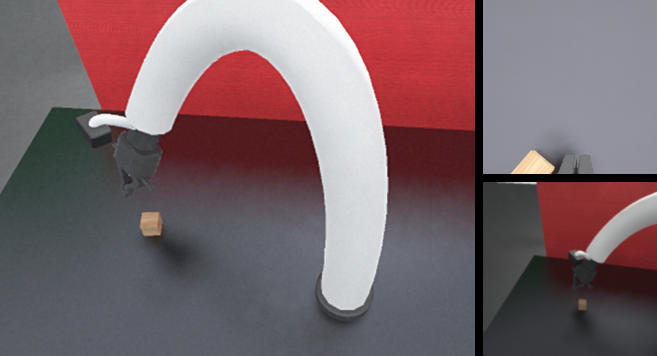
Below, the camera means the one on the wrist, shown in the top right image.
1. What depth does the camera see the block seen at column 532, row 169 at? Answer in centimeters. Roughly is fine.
Somewhere near 19 cm.
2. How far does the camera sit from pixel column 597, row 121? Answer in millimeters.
I'd estimate 240 mm.
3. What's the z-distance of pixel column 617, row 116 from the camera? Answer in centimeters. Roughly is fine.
Around 24 cm.
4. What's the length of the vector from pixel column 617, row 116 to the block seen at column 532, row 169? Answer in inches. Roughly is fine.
Roughly 5 in.
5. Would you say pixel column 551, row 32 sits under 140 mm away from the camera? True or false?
false
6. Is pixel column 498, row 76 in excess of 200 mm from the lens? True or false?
true
